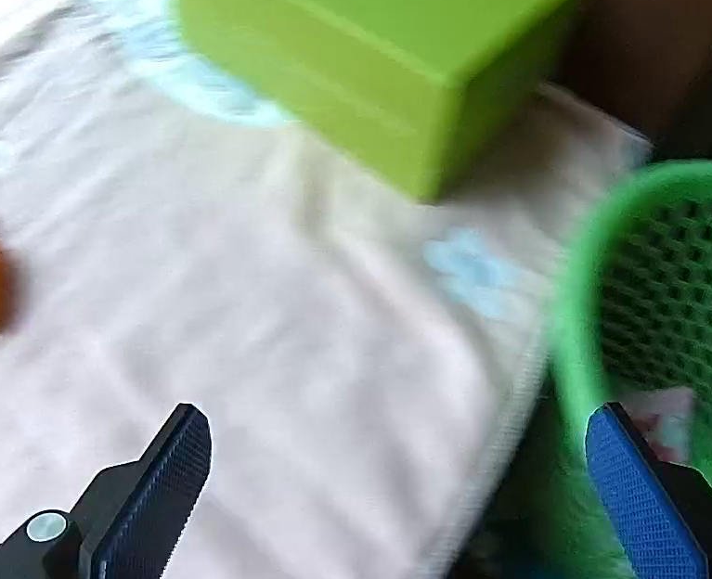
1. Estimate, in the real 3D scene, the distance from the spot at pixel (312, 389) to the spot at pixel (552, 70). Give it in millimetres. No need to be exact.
260 mm
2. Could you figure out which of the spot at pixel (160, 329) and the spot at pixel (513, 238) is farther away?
the spot at pixel (513, 238)
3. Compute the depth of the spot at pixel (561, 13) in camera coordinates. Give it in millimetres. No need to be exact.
263 mm
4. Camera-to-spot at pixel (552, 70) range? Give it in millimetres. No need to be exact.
342 mm
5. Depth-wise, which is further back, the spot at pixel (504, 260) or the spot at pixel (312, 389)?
the spot at pixel (504, 260)
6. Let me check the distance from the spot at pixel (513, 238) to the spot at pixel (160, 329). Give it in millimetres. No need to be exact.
180 mm
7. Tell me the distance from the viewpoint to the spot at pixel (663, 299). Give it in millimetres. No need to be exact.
370 mm
